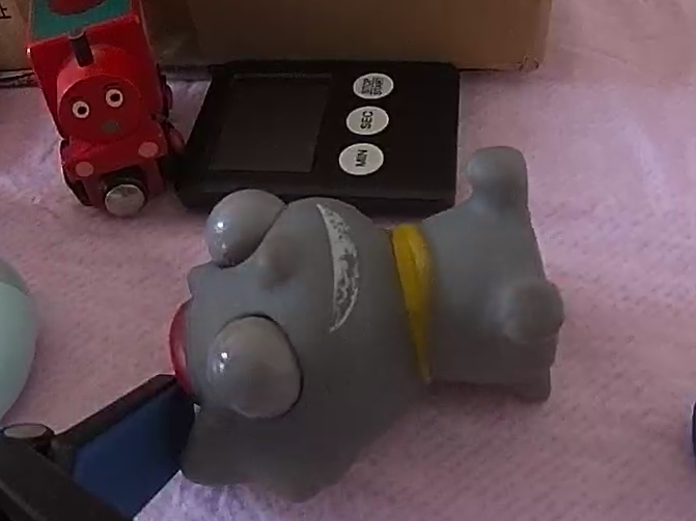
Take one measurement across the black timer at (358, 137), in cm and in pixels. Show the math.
Real span ~ 6.9 cm
Opposite edges: (190, 133), (457, 140)
Span in pixels = sqrt((457 - 190)**2 + (140 - 133)**2) = 267 px
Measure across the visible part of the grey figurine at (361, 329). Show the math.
Real span ~ 7.0 cm
Opposite edges: (174, 362), (559, 295)
Span in pixels = sqrt((559 - 174)**2 + (362 - 295)**2) = 391 px
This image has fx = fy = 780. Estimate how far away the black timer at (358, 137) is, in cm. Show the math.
Depth = focal length * real span / span in pixels = 780 * 6.9 / 267 = 20.2 cm
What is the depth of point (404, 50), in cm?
20.9
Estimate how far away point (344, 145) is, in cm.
18.9
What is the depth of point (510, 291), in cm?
12.9
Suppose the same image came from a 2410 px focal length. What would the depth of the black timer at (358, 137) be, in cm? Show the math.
Depth = focal length * real span / span in pixels = 2410 * 6.9 / 267 = 62.3 cm
